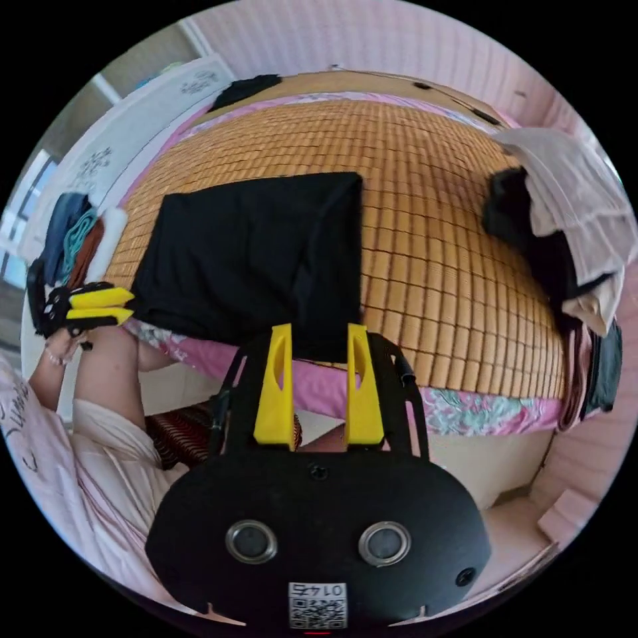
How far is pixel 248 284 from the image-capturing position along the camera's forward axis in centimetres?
24.9

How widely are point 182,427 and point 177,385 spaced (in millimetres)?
722

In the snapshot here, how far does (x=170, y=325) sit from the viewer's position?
0.882 ft

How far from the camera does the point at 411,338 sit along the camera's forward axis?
21.4 centimetres

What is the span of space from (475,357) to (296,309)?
0.249 meters

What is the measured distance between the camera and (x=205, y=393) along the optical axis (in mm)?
843

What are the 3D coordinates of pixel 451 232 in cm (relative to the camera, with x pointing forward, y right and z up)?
(22.5, 20.5, 14.2)

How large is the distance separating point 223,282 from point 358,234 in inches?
8.10

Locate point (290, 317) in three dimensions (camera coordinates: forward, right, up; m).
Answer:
(0.232, -0.036, 0.009)

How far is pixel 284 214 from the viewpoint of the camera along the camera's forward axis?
253 millimetres

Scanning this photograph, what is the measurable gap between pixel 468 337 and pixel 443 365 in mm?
55

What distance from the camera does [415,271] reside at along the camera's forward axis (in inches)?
8.89

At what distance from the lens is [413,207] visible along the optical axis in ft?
0.795

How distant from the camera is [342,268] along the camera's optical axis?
230mm

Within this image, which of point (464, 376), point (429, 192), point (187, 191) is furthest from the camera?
point (187, 191)

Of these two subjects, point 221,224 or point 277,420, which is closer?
point 277,420

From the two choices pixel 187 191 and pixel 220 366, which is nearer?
pixel 220 366

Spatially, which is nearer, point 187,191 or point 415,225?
point 415,225

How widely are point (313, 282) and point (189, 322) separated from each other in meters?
0.213

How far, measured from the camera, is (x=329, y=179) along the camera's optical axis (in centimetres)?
25.1

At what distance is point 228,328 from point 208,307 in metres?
0.052

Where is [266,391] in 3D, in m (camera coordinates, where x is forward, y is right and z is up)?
(0.074, -0.022, -0.028)

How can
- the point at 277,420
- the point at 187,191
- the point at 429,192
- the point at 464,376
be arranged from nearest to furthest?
the point at 277,420
the point at 464,376
the point at 429,192
the point at 187,191
